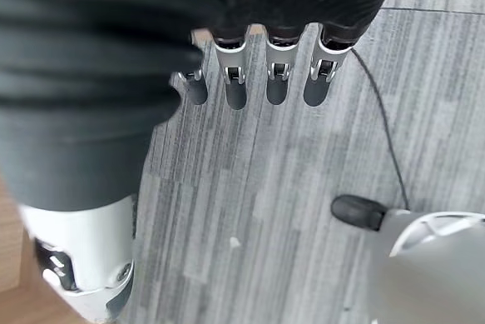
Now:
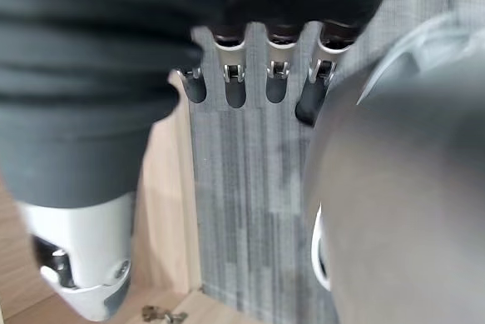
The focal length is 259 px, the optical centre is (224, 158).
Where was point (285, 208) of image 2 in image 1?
[196, 275]
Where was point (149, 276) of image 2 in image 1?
hidden
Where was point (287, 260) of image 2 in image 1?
[187, 319]
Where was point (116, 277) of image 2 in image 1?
on the gripper
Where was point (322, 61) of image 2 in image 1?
on the gripper
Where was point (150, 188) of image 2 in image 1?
hidden
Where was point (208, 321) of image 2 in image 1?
out of view
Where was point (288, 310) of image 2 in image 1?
out of view
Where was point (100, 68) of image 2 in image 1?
on the gripper
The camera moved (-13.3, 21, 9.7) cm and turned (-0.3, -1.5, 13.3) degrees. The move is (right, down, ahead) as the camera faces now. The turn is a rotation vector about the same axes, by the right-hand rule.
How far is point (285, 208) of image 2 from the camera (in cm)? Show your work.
Match in image 1: (196, 275)
Lens distortion: small
Corrected for the turn = (196, 275) rotated by (0.3, 1.5, -13.3) degrees = (230, 276)
Shift in y = 276 − 208 = 68 px
Pixels from centre = 276 − 158 = 118 px
Depth = (focal length × move down − pixels from centre × move ahead) / shift = (259 × 21 − 118 × 9.7) / 68 = (5439 − 1144.6) / 68 = 4294.4 / 68 = 63.2 cm
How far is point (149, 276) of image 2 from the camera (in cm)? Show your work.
Match in image 1: hidden, so can't triangulate
Depth ≈ 71.0 cm
